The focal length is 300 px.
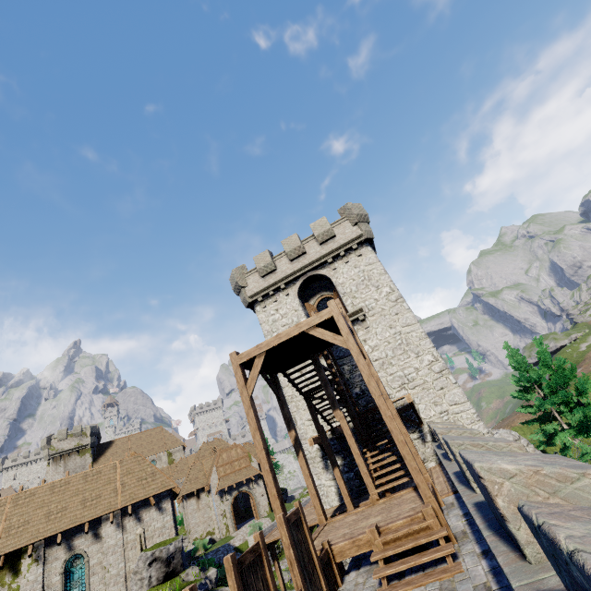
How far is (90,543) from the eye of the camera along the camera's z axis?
18.2 m

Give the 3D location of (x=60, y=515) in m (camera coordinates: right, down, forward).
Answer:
(-14.65, 13.73, 18.42)

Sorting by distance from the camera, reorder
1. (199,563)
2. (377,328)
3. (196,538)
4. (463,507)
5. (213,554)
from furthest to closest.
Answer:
1. (196,538)
2. (213,554)
3. (199,563)
4. (377,328)
5. (463,507)

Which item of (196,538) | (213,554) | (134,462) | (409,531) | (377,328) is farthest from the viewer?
(196,538)

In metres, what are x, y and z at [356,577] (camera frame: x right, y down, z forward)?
(1.49, 6.82, 7.15)

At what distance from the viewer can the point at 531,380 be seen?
25938 millimetres

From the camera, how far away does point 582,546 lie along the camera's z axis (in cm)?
135

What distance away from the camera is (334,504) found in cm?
1578

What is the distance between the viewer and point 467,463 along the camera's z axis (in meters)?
3.94

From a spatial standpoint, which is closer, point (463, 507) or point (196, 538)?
point (463, 507)

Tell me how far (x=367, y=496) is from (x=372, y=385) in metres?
9.84

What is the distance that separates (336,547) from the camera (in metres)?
7.42

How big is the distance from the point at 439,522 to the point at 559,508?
6.30 meters

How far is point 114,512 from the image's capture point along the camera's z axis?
63.0 feet

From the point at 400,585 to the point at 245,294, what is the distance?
1886cm

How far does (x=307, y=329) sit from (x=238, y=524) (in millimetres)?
43463

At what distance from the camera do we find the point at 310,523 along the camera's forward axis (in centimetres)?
1433

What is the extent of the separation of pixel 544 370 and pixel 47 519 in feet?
108

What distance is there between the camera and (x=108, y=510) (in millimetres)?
19031

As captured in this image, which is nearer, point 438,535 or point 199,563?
point 438,535

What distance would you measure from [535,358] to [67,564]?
8599 centimetres

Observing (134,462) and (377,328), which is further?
(134,462)

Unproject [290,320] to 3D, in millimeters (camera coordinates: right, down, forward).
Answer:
(-366, 1832, 21312)
